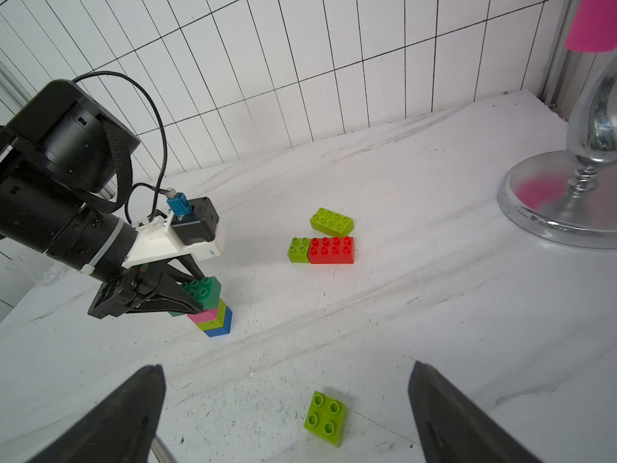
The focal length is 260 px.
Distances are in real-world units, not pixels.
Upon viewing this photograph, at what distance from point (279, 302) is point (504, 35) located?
583 millimetres

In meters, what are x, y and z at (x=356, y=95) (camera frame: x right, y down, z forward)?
(0.101, -0.276, 0.575)

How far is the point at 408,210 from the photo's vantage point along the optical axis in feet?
1.378

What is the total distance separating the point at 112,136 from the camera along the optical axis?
0.666ft

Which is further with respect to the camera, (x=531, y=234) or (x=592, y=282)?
(x=531, y=234)

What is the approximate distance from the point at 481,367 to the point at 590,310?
116 millimetres

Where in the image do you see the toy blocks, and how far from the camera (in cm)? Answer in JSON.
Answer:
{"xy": [214, 317], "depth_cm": 31.7}

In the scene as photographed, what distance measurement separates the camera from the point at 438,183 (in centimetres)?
44.2

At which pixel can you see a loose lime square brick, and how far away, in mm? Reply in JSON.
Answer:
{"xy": [326, 416], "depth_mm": 247}

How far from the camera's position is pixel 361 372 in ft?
0.924

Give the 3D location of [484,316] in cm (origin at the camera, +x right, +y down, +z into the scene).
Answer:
(18.4, 8.4, 29.1)

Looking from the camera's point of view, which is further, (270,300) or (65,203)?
(270,300)

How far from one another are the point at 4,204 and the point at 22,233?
0.081 feet

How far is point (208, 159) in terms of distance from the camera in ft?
2.352

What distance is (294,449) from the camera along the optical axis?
0.250 metres

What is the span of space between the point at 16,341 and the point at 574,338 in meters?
0.837

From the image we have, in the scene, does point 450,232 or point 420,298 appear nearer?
point 420,298

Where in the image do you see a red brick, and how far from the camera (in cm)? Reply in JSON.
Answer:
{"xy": [330, 250], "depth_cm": 37.8}

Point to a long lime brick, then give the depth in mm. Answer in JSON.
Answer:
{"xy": [331, 220], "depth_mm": 417}

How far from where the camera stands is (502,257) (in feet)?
1.086

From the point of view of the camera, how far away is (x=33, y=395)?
359 mm
